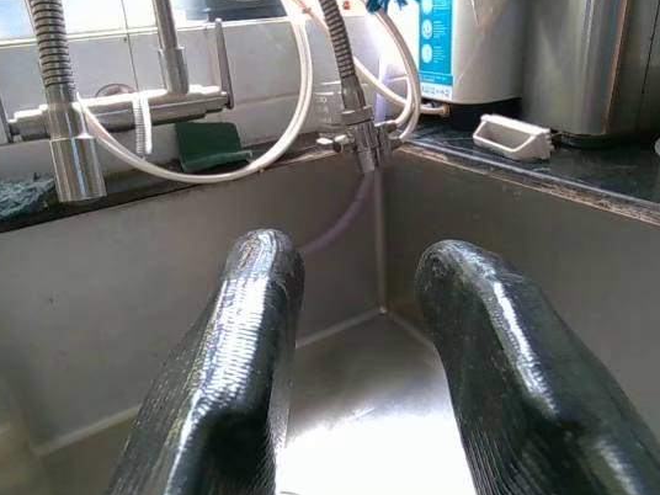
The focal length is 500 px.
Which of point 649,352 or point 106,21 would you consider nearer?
point 649,352

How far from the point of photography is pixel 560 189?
1.224 feet

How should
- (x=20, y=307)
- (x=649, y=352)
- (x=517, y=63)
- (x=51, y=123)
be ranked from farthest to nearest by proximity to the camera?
(x=517, y=63)
(x=20, y=307)
(x=649, y=352)
(x=51, y=123)

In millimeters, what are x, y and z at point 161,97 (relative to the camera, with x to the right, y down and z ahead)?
(-150, -133, 434)

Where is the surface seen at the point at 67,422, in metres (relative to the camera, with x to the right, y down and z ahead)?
(-0.256, 0.170, 0.481)

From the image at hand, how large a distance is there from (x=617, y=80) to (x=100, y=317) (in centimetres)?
50.9

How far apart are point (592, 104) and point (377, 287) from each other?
314 mm

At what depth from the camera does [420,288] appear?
106 mm

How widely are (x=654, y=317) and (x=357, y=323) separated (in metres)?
0.355

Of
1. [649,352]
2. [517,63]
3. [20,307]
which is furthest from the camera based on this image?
[517,63]

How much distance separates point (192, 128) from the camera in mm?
501

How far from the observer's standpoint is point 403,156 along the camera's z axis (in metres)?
0.515

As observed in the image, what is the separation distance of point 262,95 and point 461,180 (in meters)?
0.229

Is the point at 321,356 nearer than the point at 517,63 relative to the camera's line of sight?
No

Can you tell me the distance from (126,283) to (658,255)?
1.401 feet

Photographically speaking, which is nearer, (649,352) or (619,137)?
(649,352)

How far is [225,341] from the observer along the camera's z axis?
6.3 cm

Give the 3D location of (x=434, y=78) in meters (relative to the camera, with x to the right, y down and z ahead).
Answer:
(0.115, -0.188, 0.543)

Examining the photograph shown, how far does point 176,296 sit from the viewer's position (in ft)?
1.617

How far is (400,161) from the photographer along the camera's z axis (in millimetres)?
522

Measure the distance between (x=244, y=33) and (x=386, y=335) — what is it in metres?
0.376

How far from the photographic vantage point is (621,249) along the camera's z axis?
0.337 m

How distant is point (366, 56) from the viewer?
1.768 ft
